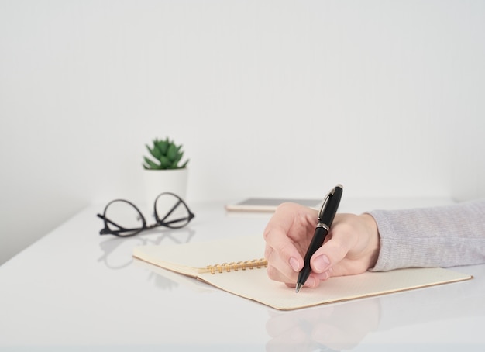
**Question:** Let me know the length of the pen clip at 325,203. A rough figure will do.
**Answer:** 40 mm.

**Question:** Camera distance of the pen clip at 325,203? A rough figure will do.
**Answer:** 1004 mm.

**Question:** How far should the jaws open to grab the pen clip at 325,203? A rough figure will do.
**Answer:** 4 mm.

**Question:** Which has the bigger maximum extent, the spiral notebook at 256,284 or the eyeglasses at 135,220?
**Answer:** The spiral notebook.

**Question:** In the real world, how wide is the black pen at 321,230? A rough figure will do.
**Answer:** 14 mm.

